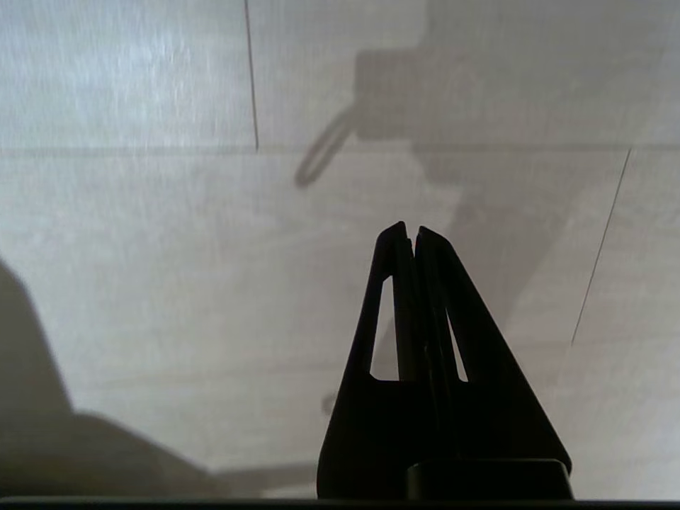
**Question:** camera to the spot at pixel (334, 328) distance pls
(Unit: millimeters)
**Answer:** That's 390 millimeters.

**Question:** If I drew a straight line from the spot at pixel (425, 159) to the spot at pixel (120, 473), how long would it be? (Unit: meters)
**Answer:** Approximately 0.406 meters.

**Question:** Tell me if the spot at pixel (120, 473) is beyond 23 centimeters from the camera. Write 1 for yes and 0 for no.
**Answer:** 1

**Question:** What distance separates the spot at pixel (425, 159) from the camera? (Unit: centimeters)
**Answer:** It's about 32.7 centimeters away.

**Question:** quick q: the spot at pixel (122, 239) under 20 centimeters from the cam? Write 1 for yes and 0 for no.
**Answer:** 0

